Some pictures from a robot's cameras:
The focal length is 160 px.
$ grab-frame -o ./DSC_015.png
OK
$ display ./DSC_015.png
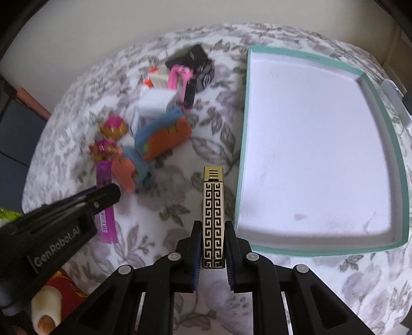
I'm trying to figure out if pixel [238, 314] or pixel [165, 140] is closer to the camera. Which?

pixel [238, 314]

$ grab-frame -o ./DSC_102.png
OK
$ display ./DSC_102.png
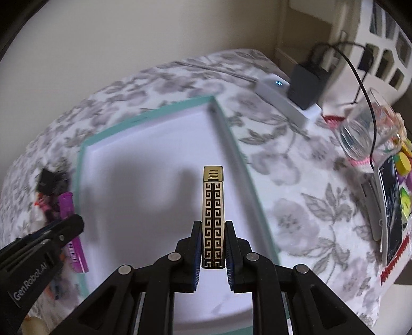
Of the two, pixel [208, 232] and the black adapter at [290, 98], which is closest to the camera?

pixel [208, 232]

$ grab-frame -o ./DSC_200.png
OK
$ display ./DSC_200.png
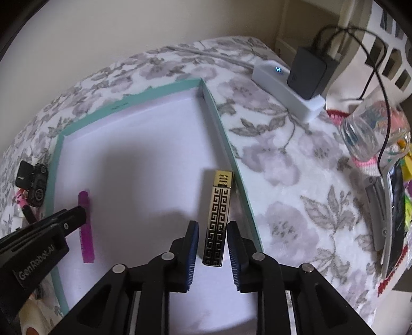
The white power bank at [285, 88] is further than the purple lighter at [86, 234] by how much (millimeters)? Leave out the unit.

55

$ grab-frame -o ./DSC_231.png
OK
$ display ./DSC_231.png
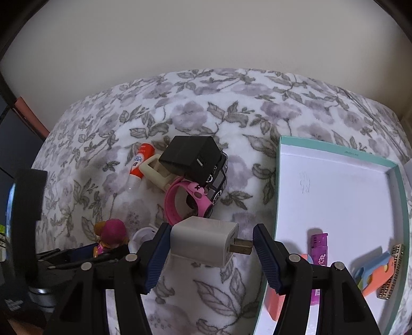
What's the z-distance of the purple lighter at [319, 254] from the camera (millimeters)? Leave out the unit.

117

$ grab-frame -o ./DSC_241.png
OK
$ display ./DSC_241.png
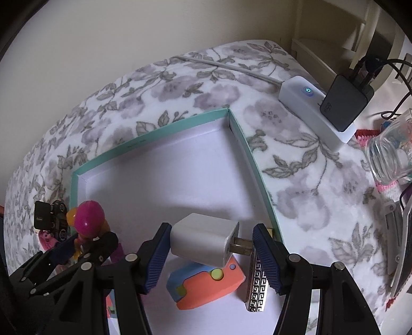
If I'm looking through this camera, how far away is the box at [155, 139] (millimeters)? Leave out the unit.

184

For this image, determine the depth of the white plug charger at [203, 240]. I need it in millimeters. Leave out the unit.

94

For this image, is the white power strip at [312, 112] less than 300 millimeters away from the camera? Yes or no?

Yes

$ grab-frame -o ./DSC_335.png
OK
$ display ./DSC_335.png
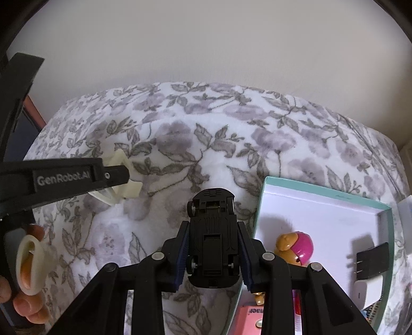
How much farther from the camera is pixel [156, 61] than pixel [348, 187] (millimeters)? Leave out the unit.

166

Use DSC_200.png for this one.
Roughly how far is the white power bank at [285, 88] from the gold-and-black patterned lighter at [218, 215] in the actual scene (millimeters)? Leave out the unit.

185

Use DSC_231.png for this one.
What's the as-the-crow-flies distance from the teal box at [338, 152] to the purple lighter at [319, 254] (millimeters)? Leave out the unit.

134

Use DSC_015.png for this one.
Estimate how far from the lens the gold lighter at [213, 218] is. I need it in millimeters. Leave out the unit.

106

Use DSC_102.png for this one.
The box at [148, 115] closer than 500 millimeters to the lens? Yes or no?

Yes

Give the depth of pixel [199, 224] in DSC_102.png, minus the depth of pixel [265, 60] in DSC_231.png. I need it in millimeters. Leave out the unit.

-196

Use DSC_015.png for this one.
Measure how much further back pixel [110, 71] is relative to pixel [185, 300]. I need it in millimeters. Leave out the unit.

252

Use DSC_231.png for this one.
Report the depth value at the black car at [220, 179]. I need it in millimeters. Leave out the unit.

170

